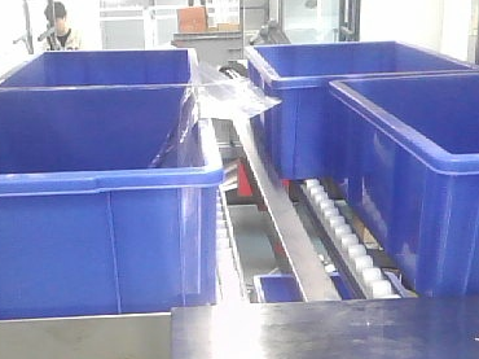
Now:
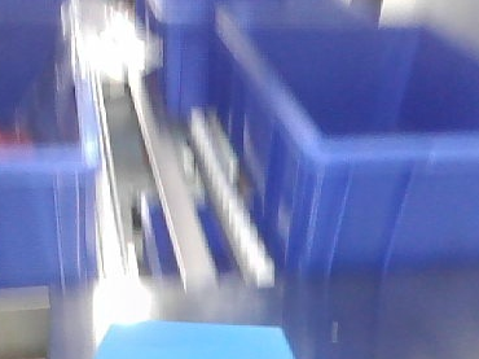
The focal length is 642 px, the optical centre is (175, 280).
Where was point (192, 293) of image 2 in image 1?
[314, 310]
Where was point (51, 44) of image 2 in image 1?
[175, 112]
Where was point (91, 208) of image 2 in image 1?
[213, 225]
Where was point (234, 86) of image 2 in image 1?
[351, 136]
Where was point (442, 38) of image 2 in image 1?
out of view
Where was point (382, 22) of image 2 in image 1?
out of view
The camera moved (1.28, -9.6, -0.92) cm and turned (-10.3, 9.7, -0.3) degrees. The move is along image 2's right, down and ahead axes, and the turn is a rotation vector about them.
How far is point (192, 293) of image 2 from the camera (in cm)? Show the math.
Match in image 1: (314, 310)
Lens distortion: small
Without the rotation = (314, 310) rotated by (10.3, -9.7, 0.3) degrees = (204, 195)
Shift in y = 195 − 293 = -98 px
Pixels from centre = 195 − 280 = -85 px
Depth = (focal length × move down − pixels from centre × move ahead) / shift = (642 × (-9.6) − (-85) × (-0.92)) / (-98) = (-6163.2 − 78.2) / (-98) = -6241.4 / (-98) = 63.7 cm
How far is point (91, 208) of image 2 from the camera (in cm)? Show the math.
Match in image 1: (213, 225)
Lens distortion: small
Without the rotation = (213, 225) rotated by (10.3, -9.7, 0.3) degrees = (104, 105)
Shift in y = 105 − 208 = -103 px
Pixels from centre = 105 − 280 = -175 px
Depth = (focal length × move down − pixels from centre × move ahead) / shift = (642 × (-9.6) − (-175) × (-0.92)) / (-103) = (-6163.2 − 161) / (-103) = -6324.2 / (-103) = 61.4 cm
